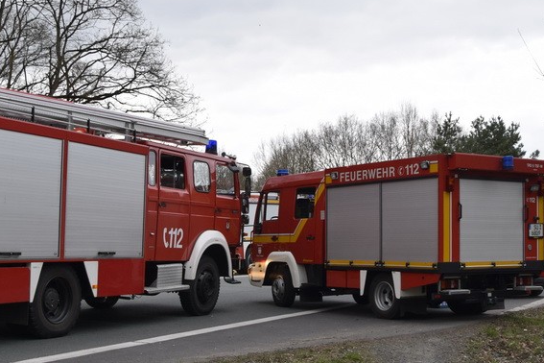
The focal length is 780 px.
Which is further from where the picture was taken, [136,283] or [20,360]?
[136,283]

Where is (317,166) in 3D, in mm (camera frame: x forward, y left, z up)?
(60779, -3449, 1114)

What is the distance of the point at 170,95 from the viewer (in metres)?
31.0

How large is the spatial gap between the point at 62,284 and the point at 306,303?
285 inches

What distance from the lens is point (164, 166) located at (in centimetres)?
1280

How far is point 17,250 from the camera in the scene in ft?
31.8

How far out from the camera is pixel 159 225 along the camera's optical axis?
12.5 m

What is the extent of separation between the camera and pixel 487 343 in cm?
1040

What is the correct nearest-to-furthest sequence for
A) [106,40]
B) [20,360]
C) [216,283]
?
[20,360], [216,283], [106,40]

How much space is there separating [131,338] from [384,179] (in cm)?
577

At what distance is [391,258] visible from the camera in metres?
13.9

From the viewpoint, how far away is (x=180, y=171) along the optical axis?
1322 centimetres

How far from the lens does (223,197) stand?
1439 cm

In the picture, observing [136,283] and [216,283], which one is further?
[216,283]

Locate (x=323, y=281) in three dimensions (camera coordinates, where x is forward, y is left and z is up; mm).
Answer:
(15562, -1029, -1999)

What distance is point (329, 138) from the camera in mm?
61445

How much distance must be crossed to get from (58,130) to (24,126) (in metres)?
0.65

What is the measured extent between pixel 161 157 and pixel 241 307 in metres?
4.32

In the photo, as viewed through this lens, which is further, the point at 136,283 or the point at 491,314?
the point at 491,314

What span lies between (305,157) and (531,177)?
47.1 m

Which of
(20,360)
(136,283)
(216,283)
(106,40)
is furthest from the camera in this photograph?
(106,40)

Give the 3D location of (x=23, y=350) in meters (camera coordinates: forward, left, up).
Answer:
(9.35, 3.05, -2.07)

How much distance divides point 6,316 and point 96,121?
123 inches
